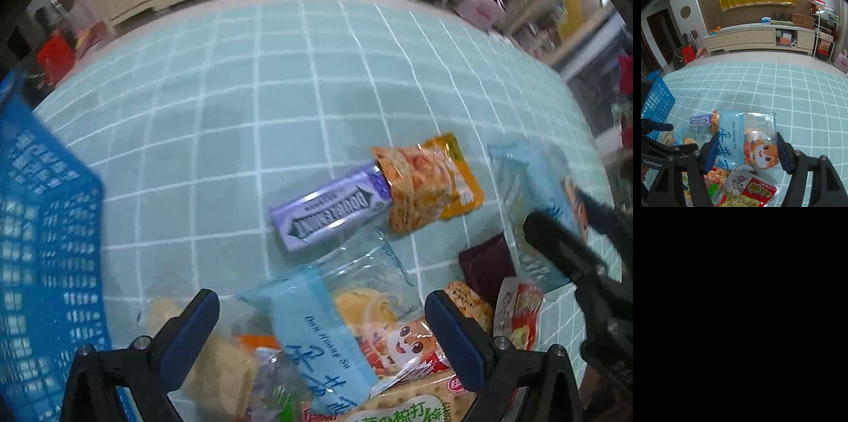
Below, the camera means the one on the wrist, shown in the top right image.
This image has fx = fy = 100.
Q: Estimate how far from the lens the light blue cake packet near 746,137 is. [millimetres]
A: I'd say 97mm.
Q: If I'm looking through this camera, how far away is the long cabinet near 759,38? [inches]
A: Around 44.8in.
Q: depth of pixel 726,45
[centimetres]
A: 132.4cm, roughly.
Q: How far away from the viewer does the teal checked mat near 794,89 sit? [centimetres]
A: Approximately 23.4cm.
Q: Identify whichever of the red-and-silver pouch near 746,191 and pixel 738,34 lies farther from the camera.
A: Pixel 738,34 is the farther one.
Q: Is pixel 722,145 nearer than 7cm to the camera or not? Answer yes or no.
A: No
